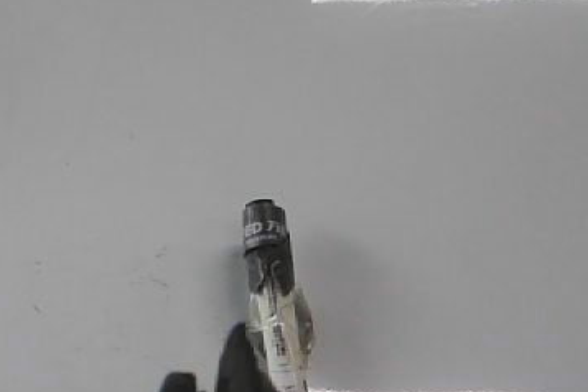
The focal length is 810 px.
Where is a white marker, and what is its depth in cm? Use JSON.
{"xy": [274, 282], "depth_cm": 34.2}
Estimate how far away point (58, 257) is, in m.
0.375
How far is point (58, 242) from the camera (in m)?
0.377
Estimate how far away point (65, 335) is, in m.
0.366
